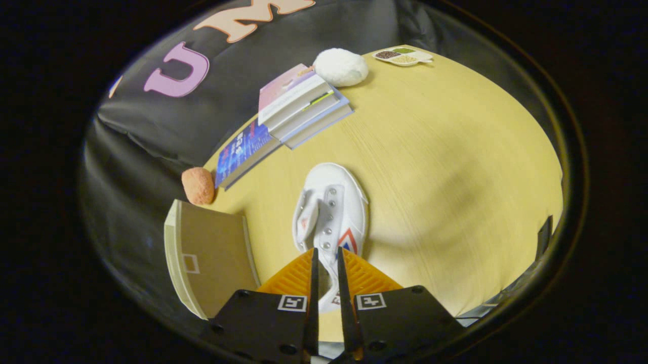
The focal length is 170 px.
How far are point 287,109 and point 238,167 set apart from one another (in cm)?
22.2

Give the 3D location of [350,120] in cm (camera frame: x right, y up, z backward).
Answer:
(4.3, 15.5, -30.1)

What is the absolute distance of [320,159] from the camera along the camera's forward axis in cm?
29.8

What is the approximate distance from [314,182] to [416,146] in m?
0.17

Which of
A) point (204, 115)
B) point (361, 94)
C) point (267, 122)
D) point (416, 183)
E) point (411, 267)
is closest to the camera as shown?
point (411, 267)

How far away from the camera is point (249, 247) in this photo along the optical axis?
12.26 inches

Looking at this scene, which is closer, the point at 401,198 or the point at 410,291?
the point at 410,291

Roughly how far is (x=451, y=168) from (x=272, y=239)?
33.0 cm

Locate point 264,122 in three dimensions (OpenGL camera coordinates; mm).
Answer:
(-125, 150, -285)

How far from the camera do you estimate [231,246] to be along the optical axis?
272 mm

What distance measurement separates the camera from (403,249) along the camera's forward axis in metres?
0.17

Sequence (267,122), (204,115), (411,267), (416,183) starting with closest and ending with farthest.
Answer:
(411,267) < (416,183) < (267,122) < (204,115)

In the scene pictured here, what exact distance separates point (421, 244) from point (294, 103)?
13.02 inches

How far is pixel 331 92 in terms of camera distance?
0.27 meters

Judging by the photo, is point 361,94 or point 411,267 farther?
point 361,94

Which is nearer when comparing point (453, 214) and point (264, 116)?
point (453, 214)

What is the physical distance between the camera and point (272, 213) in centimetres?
31.5

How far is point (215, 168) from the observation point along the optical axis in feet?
1.87

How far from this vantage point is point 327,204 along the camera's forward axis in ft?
0.64

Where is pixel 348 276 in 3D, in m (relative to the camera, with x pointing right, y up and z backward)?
(0.014, -0.070, -0.100)

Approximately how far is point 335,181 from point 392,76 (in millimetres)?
370

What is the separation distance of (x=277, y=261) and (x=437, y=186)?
295 millimetres

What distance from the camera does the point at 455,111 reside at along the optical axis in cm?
20.6
